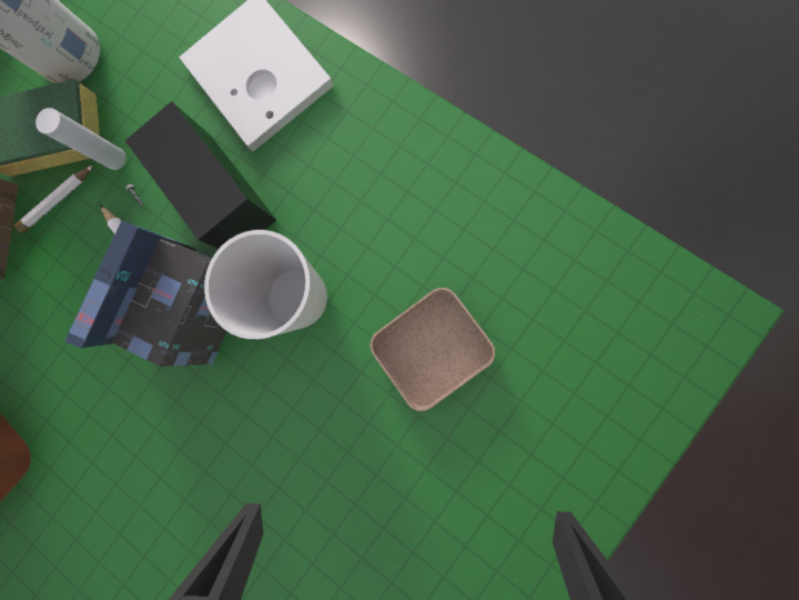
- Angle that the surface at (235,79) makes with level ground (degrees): 0 degrees
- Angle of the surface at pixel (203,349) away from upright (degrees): 0 degrees
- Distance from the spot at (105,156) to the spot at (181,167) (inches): 4.4 in
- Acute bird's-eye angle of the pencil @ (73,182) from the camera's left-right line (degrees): 39 degrees
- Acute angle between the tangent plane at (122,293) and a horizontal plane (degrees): 78 degrees
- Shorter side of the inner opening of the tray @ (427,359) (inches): 2.8 in
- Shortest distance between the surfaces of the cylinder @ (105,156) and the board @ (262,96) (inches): 3.9 in
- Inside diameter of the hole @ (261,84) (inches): 1.2 in
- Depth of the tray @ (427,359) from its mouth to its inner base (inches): 0.8 in
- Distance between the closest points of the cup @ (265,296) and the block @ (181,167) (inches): 1.3 in
